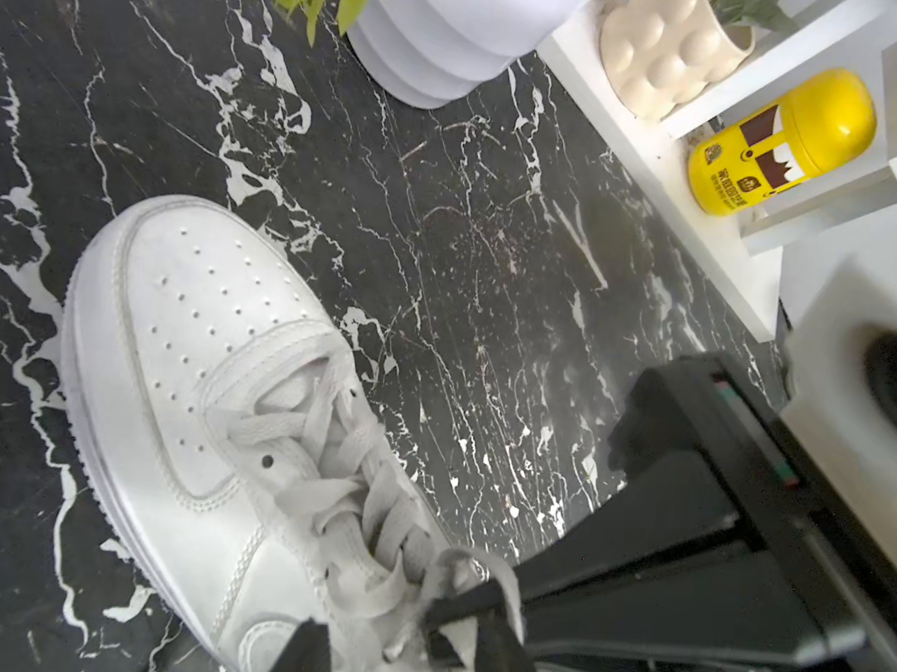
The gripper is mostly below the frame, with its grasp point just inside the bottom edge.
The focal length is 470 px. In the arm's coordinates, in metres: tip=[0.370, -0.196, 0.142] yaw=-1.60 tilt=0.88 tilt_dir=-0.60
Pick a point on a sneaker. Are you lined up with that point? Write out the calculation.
Sneaker: pixel (271, 518)
Spot straight below the gripper: (307, 597)
Offset right in the picture ≈ -0.010 m
Offset up in the picture ≈ 0.021 m
Picture right, in the arm's axes = (cos(yaw), sin(yaw)) = (cos(-1.60), sin(-1.60)) = (-0.029, -1.000)
Picture up, in the arm's axes = (-sin(yaw), cos(yaw)) = (1.000, -0.029)
Move = offset right * picture right + offset up * picture up = -0.010 * (-0.029, -1.000) + 0.021 * (1.000, -0.029) = (0.021, 0.009) m
Target = tip + move = (0.370, -0.196) + (0.021, 0.009) = (0.391, -0.187) m
Distance to move = sqrt(0.021^2 + 0.009^2) = 0.023 m
Lined up (within 0.02 m)? 0.023 >= 0.02, so no
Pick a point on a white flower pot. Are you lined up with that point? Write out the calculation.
White flower pot: pixel (667, 47)
Spot straight below the gripper: (307, 597)
Offset right in the picture ≈ 0.278 m
Offset up in the picture ≈ 0.348 m
Picture right, in the arm's axes = (cos(yaw), sin(yaw)) = (cos(-1.60), sin(-1.60)) = (-0.029, -1.000)
Picture up, in the arm's axes = (-sin(yaw), cos(yaw)) = (1.000, -0.029)
Move = offset right * picture right + offset up * picture up = 0.278 * (-0.029, -1.000) + 0.348 * (1.000, -0.029) = (0.340, -0.288) m
Target = tip + move = (0.370, -0.196) + (0.340, -0.288) = (0.710, -0.484) m
Distance to move = sqrt(0.340^2 + (-0.288)^2) = 0.446 m
Lined up (within 0.02 m)? 0.446 >= 0.02, so no
